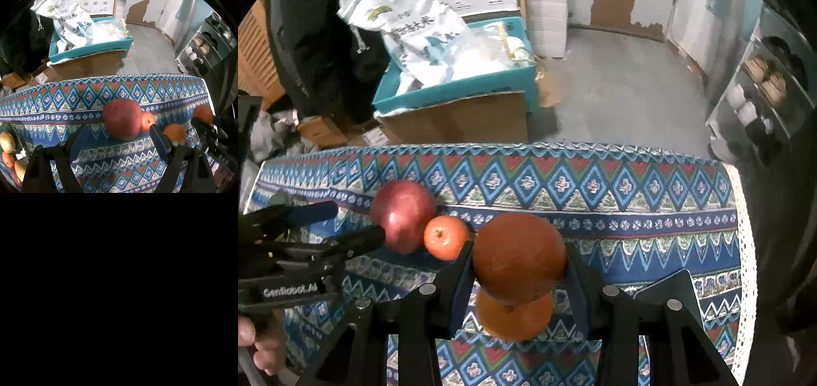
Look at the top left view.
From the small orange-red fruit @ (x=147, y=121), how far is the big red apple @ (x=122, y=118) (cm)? approx 6.1 cm
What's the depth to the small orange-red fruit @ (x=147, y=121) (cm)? Its depth is about 16.5 cm.
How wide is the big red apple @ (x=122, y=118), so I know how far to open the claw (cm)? It's about 6.2 cm across.
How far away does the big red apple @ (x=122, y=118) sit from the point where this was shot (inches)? 5.2 in or so.
